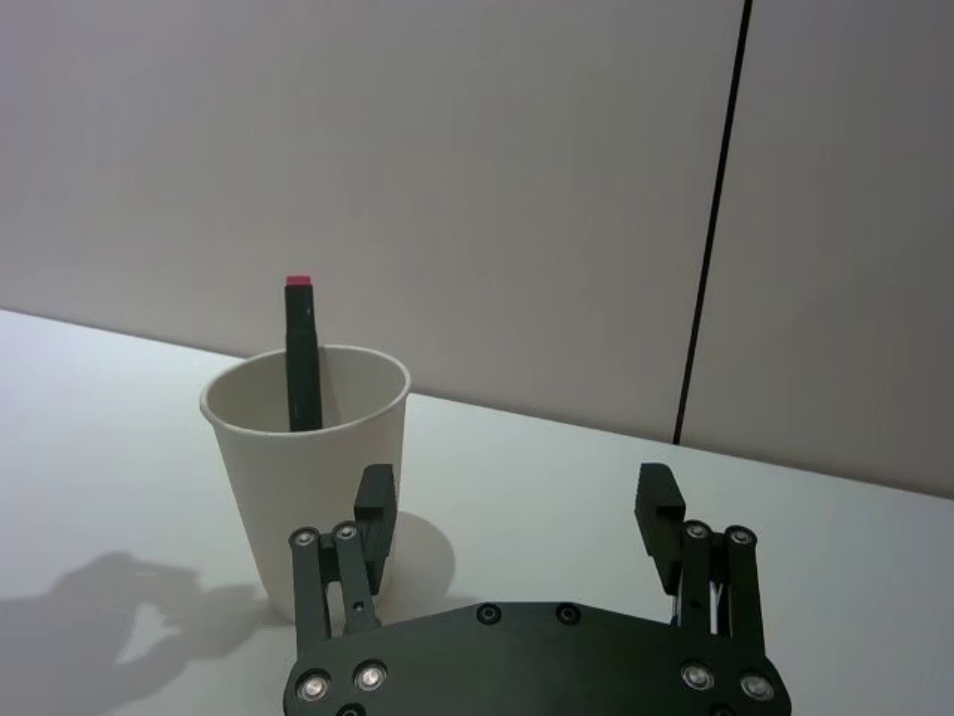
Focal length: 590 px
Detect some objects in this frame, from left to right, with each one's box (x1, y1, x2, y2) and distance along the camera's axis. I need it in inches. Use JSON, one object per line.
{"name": "white paper cup", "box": [200, 345, 410, 621], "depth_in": 8.8}
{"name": "black marker", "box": [285, 276, 323, 433], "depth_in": 10.9}

